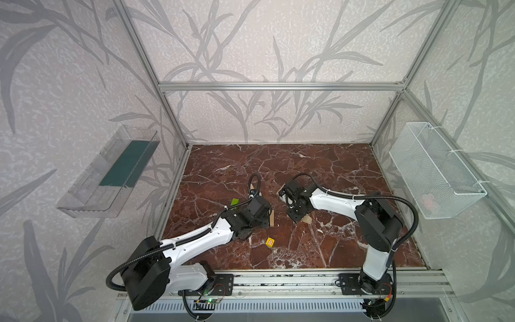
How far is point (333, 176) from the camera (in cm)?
108.8
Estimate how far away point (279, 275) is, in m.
0.788
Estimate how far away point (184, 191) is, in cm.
102.5
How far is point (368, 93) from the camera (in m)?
1.028
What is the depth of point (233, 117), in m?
1.138
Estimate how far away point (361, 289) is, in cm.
73.2
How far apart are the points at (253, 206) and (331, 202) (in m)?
0.245
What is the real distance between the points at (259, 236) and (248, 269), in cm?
13.4
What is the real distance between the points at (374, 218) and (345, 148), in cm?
79.3
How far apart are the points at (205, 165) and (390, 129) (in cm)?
107.5
